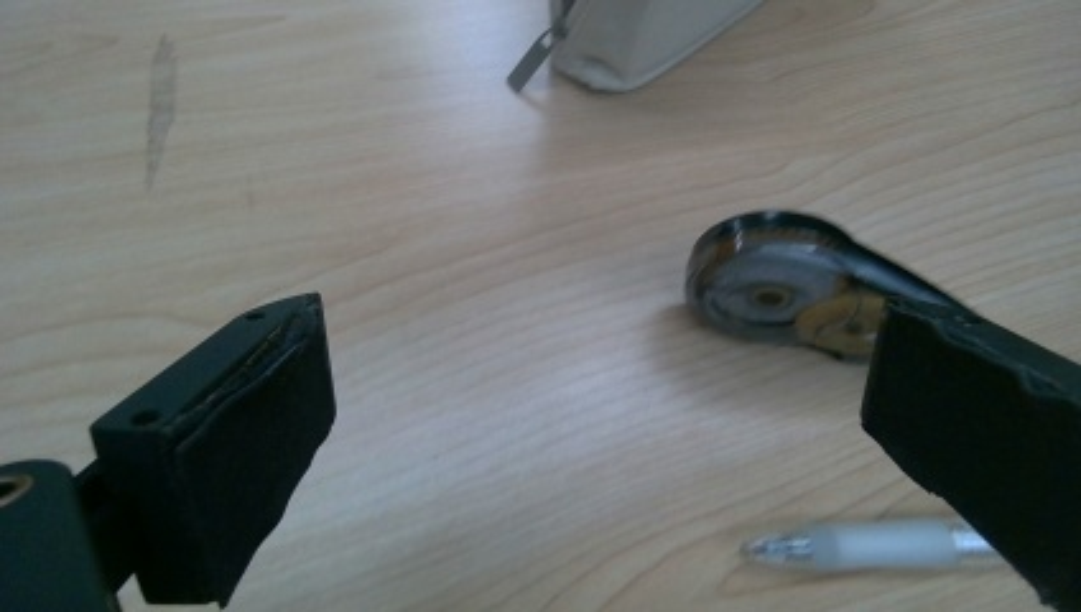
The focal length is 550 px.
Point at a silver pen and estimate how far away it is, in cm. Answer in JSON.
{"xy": [865, 544], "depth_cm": 14.3}
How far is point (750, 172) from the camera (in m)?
0.220
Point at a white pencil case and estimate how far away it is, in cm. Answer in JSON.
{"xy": [638, 39], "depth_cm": 22.3}
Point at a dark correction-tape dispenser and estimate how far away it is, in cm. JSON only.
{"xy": [799, 289], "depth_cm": 14.7}
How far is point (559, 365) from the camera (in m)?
0.172
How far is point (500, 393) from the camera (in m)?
0.167
